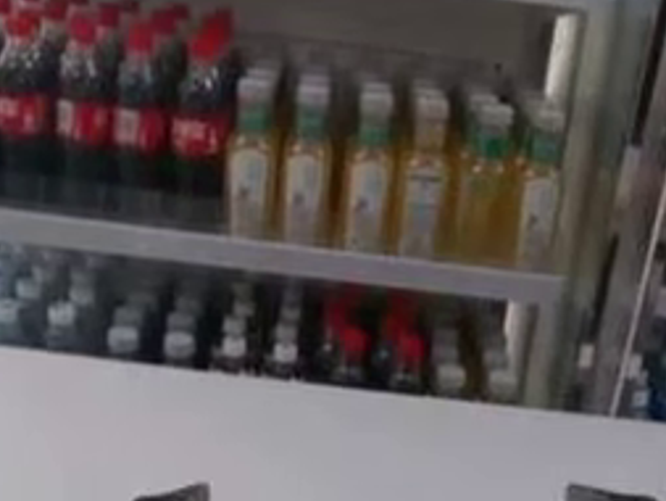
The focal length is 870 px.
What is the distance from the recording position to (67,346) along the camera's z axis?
1.136 m

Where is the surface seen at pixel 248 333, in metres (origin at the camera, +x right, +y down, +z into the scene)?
(-0.117, 0.116, 1.209)

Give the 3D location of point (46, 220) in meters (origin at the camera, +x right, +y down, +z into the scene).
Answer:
(-0.353, -0.037, 1.072)

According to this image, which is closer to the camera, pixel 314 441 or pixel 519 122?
pixel 314 441

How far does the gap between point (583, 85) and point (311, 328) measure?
1.629 ft

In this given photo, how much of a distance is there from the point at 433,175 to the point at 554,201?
0.155 m

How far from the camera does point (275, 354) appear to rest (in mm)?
1140

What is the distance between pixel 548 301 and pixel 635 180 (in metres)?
0.207

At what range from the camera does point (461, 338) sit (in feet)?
4.278

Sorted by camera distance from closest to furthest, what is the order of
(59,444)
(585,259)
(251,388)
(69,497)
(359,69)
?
(69,497)
(59,444)
(251,388)
(585,259)
(359,69)

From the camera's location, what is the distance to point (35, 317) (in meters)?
1.161

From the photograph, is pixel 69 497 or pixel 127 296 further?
pixel 127 296

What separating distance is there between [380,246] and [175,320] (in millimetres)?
312

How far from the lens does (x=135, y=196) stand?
1.097 metres

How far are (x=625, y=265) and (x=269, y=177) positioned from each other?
17.22 inches

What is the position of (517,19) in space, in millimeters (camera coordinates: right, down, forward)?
(286, -356, 1348)

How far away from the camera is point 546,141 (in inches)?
42.25

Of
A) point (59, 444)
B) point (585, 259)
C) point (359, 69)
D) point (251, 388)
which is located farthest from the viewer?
point (359, 69)

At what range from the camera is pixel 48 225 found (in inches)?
42.33

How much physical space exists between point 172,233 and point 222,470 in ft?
2.083

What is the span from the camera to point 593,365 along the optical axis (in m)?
1.027

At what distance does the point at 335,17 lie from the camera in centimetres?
135.7

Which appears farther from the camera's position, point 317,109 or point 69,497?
point 317,109
